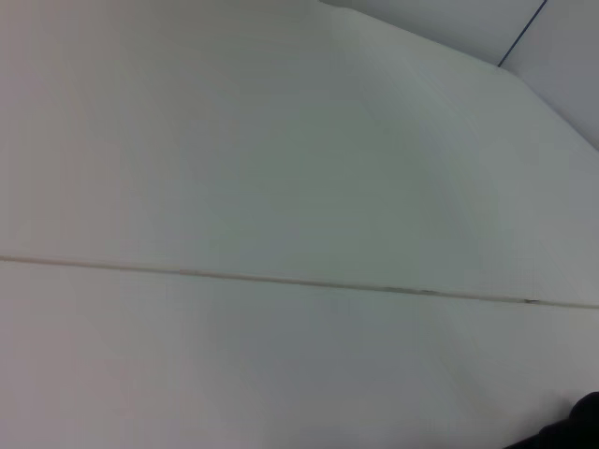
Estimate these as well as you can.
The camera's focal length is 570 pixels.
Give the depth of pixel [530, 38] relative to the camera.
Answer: The range from the camera to pixel [530, 38] is 0.981 m.
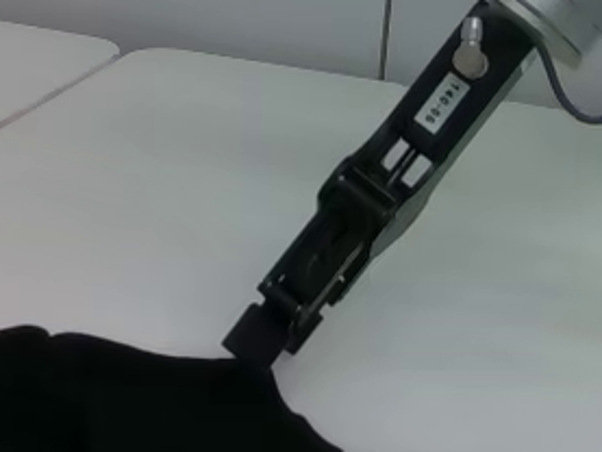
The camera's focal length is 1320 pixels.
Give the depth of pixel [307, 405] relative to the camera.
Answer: The range from the camera to pixel [307, 405] is 0.485 m.
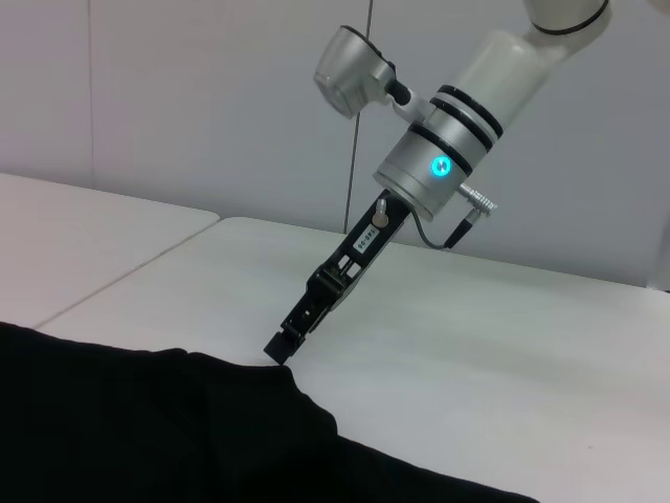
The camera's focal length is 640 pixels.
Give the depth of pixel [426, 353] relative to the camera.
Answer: The range from the camera to pixel [426, 353] is 0.551 m.
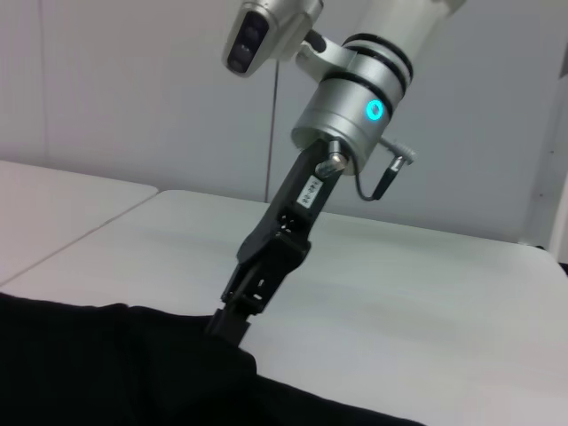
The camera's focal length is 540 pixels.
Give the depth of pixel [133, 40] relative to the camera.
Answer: The range from the camera to pixel [133, 40] is 0.820 m.
